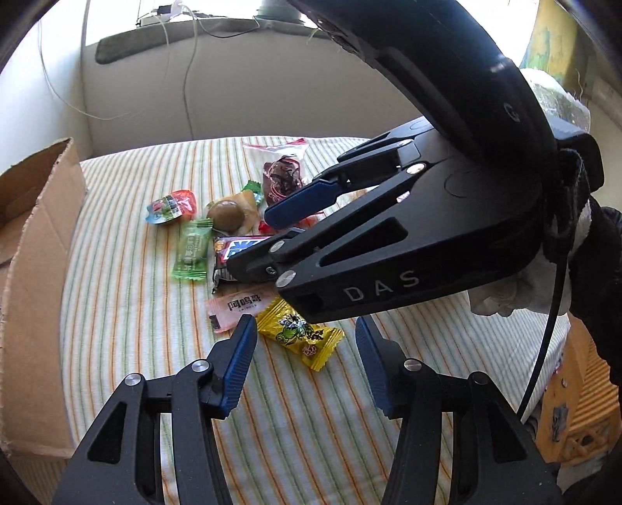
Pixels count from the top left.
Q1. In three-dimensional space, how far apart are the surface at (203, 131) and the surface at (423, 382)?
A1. ~64.9 cm

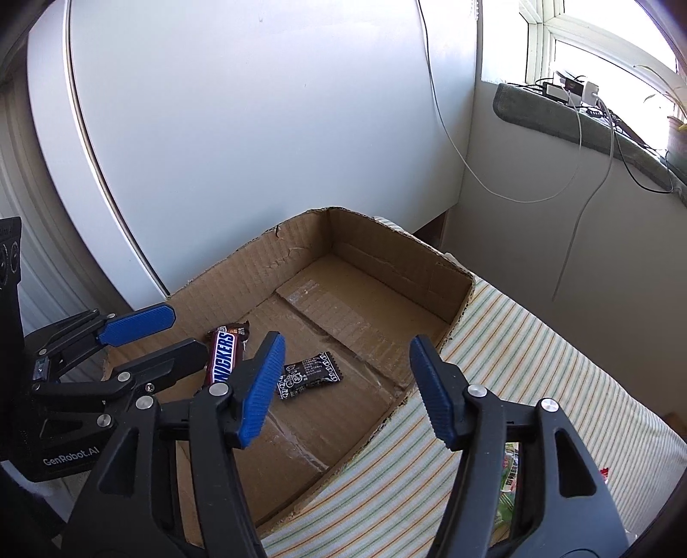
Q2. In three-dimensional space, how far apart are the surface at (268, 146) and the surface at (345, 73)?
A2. ~12.2 cm

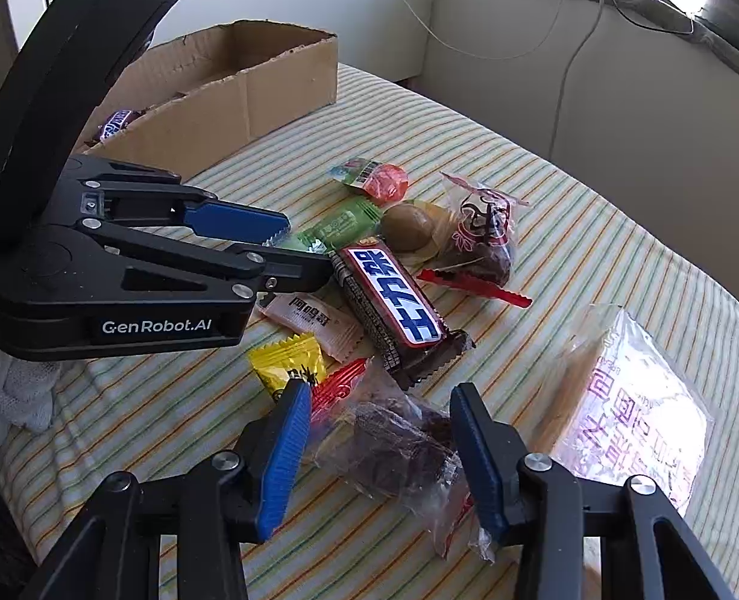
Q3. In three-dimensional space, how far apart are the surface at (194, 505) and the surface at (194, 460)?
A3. ~7.4 cm

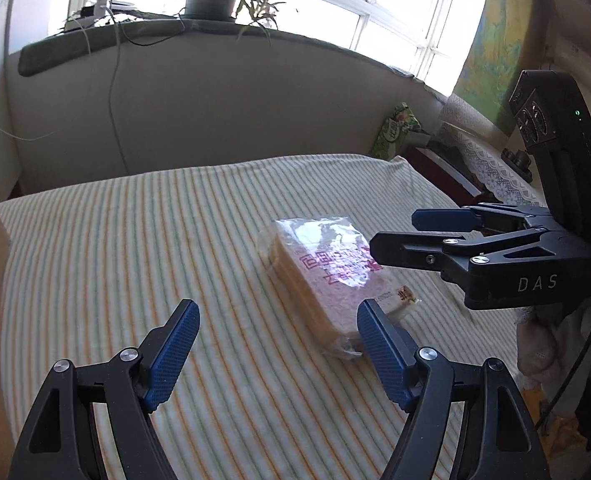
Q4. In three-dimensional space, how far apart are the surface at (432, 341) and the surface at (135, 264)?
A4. ~25.7 cm

